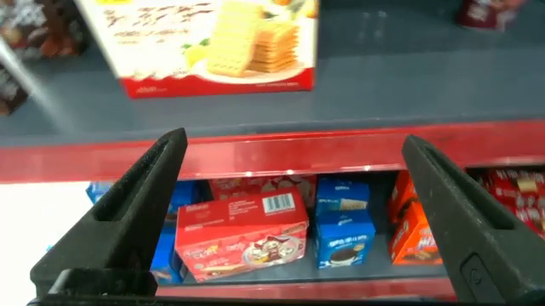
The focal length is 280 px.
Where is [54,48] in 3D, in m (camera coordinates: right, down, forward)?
(-0.295, -0.148, 0.385)

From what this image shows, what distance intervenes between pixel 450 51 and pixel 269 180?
0.377 meters

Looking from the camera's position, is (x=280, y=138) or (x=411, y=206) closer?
(x=280, y=138)

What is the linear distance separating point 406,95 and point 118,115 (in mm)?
288

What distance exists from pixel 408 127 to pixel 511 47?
20.7cm

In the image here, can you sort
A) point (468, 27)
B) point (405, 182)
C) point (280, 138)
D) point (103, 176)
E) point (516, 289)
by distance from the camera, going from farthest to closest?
point (405, 182)
point (468, 27)
point (103, 176)
point (280, 138)
point (516, 289)

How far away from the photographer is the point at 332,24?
1.309ft

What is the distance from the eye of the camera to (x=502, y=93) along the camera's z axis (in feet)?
0.872

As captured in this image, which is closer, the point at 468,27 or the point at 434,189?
the point at 434,189

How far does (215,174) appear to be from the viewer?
0.267m

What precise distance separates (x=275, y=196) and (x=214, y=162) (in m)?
0.272

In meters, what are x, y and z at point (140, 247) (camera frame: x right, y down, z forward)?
(-0.040, 0.028, 0.088)

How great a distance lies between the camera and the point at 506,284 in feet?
0.231

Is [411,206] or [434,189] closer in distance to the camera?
[434,189]

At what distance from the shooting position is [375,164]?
0.257 m

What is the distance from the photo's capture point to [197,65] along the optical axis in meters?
0.269

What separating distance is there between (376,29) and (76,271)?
1.376ft

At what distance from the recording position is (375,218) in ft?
2.059

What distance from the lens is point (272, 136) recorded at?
24.9 centimetres

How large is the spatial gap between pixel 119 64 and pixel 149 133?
0.256 ft

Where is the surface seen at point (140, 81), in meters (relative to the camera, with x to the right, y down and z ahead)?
(-0.131, -0.078, 0.287)

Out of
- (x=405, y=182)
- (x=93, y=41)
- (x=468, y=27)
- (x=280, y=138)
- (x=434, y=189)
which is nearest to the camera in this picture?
(x=434, y=189)

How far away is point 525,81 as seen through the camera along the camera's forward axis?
0.908 ft
